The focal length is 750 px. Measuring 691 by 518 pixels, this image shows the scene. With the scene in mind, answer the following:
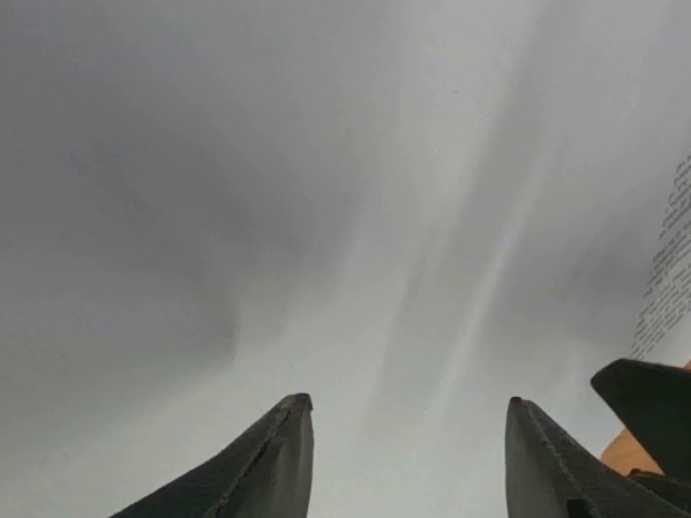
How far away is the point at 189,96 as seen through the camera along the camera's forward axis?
0.131m

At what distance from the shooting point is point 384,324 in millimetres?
185

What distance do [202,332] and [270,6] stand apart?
6.3 centimetres

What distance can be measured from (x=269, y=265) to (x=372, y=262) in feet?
0.091

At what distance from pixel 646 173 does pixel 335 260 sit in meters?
0.117

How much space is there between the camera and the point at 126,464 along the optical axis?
156 mm

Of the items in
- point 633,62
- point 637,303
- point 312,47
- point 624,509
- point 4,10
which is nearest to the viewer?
point 624,509

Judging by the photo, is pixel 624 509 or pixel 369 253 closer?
pixel 624 509

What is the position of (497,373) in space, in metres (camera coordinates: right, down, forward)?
(0.047, 0.035, 0.226)

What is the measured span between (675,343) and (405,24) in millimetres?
209

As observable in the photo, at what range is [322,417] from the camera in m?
0.186

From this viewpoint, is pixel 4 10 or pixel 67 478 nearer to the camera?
pixel 4 10

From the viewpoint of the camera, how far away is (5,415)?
13.5cm

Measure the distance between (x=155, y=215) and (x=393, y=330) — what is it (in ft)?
0.241

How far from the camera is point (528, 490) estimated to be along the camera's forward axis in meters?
0.112

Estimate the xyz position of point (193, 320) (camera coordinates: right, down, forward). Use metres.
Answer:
(-0.030, 0.012, 0.151)

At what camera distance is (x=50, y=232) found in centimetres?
12.7

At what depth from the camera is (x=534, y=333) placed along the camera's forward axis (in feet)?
0.749

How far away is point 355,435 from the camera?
197mm

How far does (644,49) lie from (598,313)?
0.089 m

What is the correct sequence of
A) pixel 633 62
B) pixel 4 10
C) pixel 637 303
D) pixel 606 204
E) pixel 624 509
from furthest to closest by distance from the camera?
pixel 637 303, pixel 606 204, pixel 633 62, pixel 4 10, pixel 624 509

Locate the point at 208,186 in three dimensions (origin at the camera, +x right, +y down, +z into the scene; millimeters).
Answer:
(-24, -13, 140)

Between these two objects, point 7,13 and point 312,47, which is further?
point 312,47
